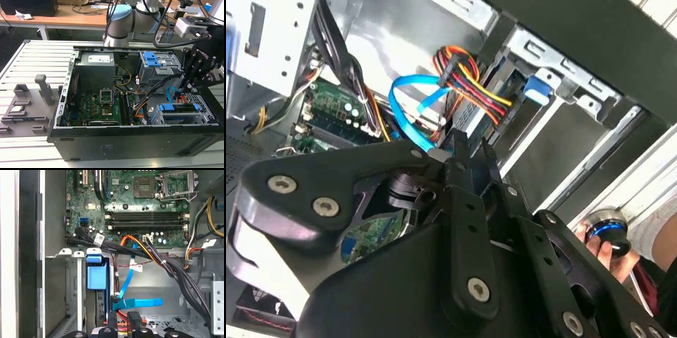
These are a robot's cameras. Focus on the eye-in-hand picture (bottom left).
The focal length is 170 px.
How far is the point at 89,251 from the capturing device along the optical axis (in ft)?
0.660

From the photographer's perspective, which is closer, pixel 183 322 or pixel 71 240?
pixel 71 240

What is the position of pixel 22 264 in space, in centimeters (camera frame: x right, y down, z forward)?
(-9.9, 1.2, 18.8)

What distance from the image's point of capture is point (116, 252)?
287 mm

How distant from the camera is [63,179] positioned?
1.109 ft

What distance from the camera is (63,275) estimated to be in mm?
337

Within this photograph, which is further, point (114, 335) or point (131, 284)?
point (131, 284)

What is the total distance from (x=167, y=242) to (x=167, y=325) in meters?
0.159

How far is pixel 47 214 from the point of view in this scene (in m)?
0.258

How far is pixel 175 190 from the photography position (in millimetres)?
339

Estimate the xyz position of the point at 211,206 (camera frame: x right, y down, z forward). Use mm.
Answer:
(203, -98, 346)

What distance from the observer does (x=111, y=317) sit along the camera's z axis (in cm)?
15.2

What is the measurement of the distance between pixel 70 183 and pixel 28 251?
21.5cm

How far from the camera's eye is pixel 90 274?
0.202 m

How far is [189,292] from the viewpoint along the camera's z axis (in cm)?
23.6

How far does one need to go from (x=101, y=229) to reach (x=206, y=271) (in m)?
0.201

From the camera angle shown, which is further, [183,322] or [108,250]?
[183,322]

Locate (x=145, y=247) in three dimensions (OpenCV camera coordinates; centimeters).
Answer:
(5.7, -1.1, 28.9)

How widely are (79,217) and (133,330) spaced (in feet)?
0.890

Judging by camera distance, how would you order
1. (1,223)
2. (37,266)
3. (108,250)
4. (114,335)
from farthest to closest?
(1,223) → (108,250) → (37,266) → (114,335)

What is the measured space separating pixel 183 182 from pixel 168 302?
0.246m

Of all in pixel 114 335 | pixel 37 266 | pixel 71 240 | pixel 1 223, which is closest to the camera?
pixel 114 335

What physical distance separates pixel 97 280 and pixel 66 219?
186 mm
